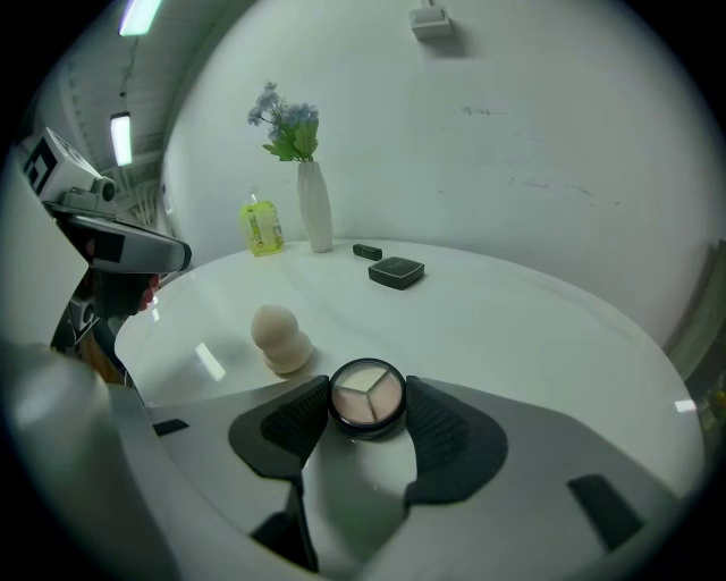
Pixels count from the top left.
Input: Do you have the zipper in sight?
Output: No.
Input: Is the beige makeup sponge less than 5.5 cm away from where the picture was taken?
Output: No.
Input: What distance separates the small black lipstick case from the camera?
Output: 34.3 cm.
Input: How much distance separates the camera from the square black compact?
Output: 23.9 cm.
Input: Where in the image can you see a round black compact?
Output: <366, 396>
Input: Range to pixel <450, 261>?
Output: 30.9 cm.
